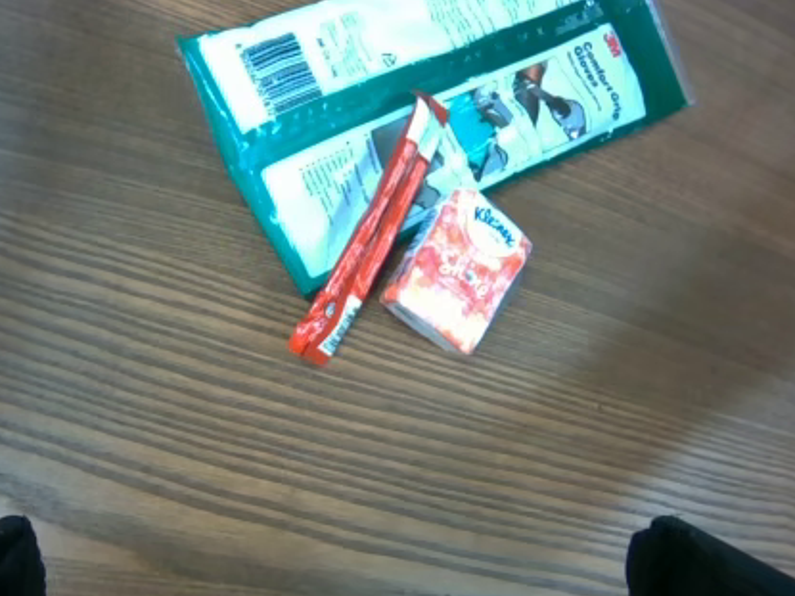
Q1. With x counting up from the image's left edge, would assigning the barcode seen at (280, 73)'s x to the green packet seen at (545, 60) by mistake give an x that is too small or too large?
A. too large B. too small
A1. B.

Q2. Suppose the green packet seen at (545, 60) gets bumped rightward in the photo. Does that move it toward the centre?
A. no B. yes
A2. A.

